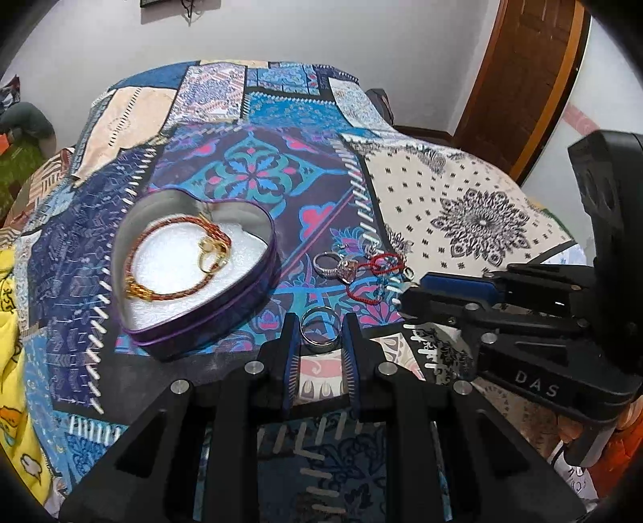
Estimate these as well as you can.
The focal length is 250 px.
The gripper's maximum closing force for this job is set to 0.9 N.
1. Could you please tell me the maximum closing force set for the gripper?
0.9 N
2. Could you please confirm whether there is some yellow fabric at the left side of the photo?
Yes, there is yellow fabric at the left side.
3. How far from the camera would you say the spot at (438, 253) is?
Looks like 20.1 centimeters.
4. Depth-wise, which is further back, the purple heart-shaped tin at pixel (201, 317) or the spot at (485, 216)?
The spot at (485, 216) is further.
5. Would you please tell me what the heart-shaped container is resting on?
On the patterned bedspread
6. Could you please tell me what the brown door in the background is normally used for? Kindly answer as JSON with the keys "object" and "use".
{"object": "door", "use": "closing off or giving access to a room"}
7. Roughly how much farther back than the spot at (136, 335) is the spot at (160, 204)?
5.6 centimeters.
